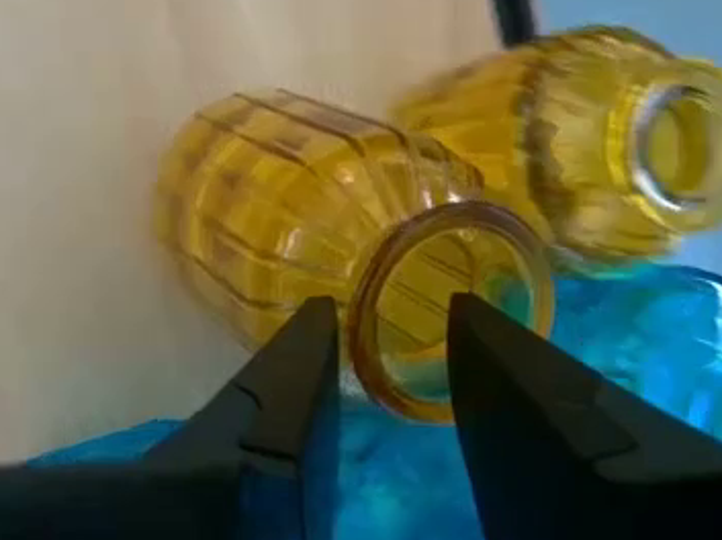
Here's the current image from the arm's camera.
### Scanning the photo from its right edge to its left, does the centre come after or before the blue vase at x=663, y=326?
After

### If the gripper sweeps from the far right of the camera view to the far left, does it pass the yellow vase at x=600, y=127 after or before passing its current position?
Before

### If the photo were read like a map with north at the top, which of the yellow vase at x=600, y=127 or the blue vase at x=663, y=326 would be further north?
The yellow vase

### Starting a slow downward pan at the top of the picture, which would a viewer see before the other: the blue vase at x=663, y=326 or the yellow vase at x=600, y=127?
The yellow vase

